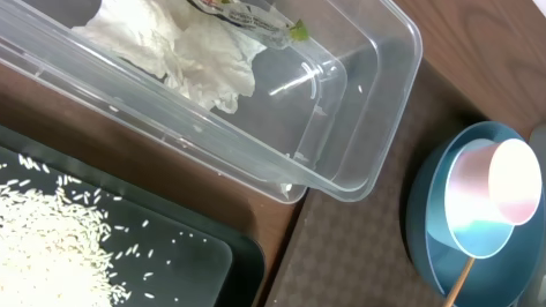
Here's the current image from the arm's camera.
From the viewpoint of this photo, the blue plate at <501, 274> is 43.1 centimetres away.
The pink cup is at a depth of 31.8 centimetres.
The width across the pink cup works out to 8.5 centimetres.
